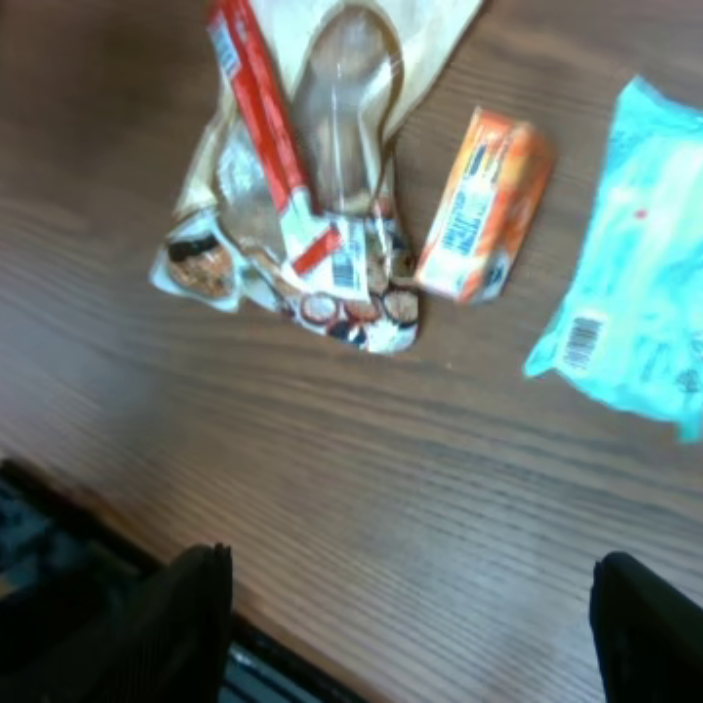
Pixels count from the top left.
**Question:** Sanity check: how long is the orange pack at (483, 206) really (mm)?
**Answer:** Based on the photo, the length of the orange pack at (483, 206) is estimated at 73 millimetres.

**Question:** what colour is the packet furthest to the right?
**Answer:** it's a light turquoise blue.

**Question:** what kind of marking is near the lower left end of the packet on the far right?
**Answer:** there's a barcode with dark lines on a pale patch.

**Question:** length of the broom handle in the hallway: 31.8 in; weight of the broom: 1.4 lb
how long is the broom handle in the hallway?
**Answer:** the broom handle is 31.8 in long.

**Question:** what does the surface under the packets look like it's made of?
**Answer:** it looks like wood, or something with a wood finish.

